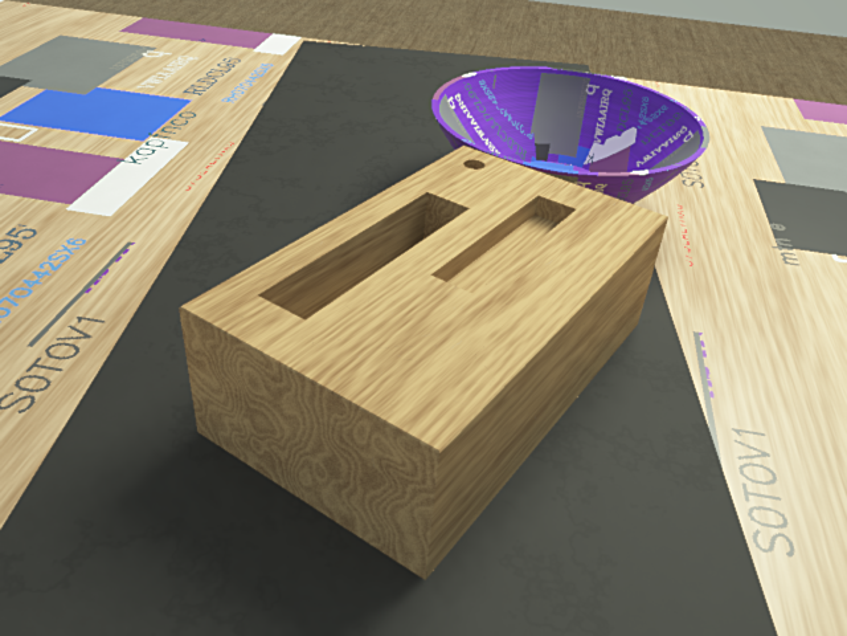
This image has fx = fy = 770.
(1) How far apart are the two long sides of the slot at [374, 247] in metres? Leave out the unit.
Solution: 0.021
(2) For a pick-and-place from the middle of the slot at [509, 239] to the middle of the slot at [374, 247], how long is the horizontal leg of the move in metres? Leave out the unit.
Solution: 0.051
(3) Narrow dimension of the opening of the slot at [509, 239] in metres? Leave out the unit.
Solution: 0.018
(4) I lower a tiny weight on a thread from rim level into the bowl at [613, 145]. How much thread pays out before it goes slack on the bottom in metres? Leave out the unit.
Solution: 0.043
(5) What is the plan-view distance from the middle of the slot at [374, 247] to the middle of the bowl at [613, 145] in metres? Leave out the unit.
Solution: 0.176
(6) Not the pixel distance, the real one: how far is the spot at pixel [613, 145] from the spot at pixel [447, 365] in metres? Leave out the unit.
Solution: 0.267
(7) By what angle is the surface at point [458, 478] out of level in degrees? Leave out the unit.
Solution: 90
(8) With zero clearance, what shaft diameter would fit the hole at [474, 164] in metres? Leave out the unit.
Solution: 0.010
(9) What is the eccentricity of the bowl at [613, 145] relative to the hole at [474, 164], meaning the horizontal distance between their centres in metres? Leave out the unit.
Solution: 0.093
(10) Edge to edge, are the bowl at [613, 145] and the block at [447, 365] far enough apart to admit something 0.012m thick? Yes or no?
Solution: no
